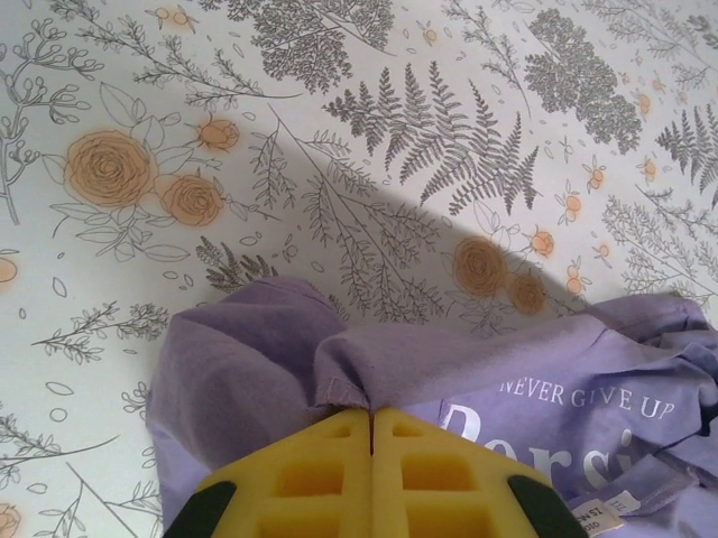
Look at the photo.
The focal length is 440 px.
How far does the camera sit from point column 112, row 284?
8.1 in.

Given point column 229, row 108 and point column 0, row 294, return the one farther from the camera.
Point column 229, row 108.

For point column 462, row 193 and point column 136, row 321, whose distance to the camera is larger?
Point column 462, row 193.

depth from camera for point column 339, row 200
10.0 in.

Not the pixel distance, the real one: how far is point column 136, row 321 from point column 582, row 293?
11.2 in.

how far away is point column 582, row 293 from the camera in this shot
12.2 in.

